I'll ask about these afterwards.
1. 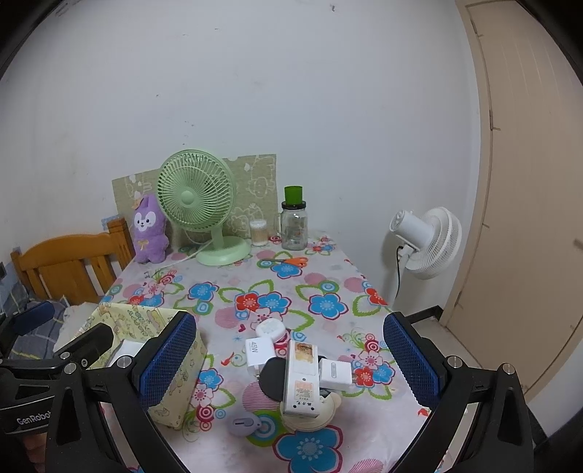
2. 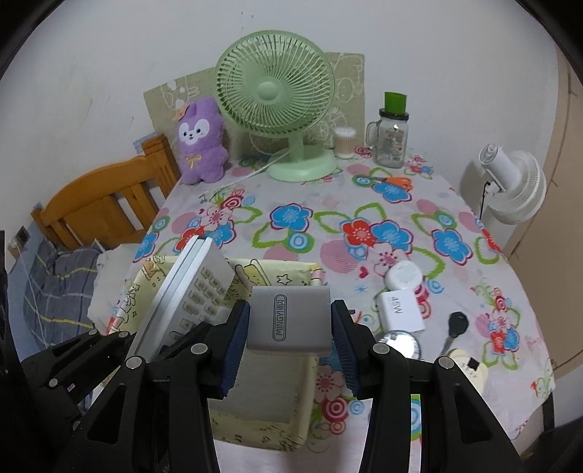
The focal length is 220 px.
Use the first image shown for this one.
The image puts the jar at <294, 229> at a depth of 65.8 centimeters.
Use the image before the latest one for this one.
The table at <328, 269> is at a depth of 57.9 centimeters.
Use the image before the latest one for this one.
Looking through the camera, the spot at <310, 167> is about 72.7 centimeters away.
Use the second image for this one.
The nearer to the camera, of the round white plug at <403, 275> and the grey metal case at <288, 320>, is the grey metal case.
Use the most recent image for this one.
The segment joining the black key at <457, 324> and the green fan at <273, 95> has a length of 43.5 centimeters.
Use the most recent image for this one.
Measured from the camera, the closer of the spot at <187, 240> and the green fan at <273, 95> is the green fan at <273, 95>.
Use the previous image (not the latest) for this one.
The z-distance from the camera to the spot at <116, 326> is 31.4 centimeters.
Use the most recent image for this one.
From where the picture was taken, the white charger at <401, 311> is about 22.6 centimeters away.
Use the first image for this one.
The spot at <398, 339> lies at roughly 9.1 centimeters from the camera.
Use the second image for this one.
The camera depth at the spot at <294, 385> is 20.4 centimeters.
